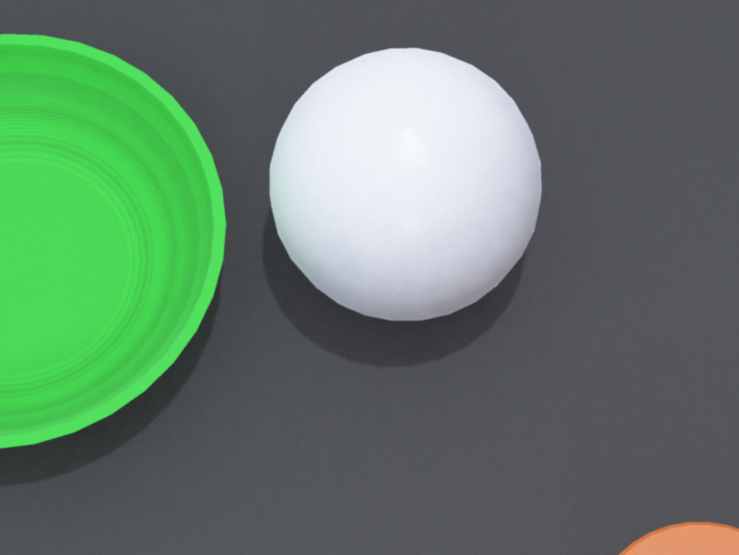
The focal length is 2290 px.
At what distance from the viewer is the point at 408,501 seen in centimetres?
57.3

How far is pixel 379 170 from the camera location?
0.537m

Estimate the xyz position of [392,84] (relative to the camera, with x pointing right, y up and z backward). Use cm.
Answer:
(0.6, 4.6, -54.5)

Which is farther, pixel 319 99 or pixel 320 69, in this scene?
pixel 320 69

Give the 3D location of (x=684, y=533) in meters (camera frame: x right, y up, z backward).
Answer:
(0.071, -0.058, -0.516)

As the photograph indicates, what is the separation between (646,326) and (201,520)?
12.5cm

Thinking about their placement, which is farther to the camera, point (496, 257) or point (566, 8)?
point (566, 8)

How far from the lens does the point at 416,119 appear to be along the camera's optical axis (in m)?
0.539

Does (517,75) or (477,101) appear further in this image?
(517,75)

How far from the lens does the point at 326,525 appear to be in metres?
0.571

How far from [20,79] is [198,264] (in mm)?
73

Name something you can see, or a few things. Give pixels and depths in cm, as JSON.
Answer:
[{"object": "ball", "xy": [405, 184], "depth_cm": 53.6}]

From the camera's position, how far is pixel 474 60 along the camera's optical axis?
2.040 ft

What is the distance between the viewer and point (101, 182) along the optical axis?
604 millimetres

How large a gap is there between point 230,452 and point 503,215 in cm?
9.5

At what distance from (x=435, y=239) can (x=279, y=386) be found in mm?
70

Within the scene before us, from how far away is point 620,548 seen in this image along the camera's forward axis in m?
0.567

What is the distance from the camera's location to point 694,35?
62.3 centimetres
